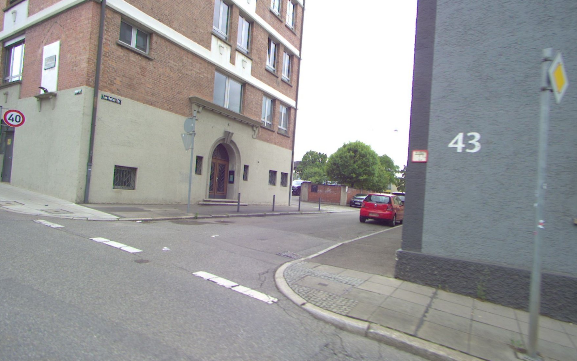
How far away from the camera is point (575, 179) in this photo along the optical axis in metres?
4.52

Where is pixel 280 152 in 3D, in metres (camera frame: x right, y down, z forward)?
(-0.55, -1.90, 22.60)

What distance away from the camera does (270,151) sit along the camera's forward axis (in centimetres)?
2150

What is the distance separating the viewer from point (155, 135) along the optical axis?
45.4 feet

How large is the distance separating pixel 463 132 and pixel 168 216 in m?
9.50

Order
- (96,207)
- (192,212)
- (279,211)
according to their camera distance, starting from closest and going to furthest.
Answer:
(96,207), (192,212), (279,211)

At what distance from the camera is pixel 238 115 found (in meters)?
18.0

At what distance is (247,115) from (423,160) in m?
14.9

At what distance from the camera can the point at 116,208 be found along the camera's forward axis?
11612mm

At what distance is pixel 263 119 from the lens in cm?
2106

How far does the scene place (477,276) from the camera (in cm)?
492

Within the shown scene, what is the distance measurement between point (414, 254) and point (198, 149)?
41.8 feet

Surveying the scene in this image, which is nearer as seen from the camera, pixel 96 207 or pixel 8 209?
pixel 8 209

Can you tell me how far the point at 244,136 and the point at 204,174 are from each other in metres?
3.82

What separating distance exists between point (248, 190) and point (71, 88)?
1024cm

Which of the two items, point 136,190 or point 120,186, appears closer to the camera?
point 136,190

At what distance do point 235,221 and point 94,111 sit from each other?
631 centimetres

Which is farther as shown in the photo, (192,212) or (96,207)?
(192,212)

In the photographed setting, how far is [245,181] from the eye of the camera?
19.2 meters

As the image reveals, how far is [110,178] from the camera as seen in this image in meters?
12.2

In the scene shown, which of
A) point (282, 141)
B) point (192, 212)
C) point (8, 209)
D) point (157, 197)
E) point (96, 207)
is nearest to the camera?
point (8, 209)

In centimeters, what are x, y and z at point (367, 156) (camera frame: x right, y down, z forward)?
(891, -254, 3635)

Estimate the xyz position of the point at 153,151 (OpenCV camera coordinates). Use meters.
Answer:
(-5.80, -1.20, 13.78)
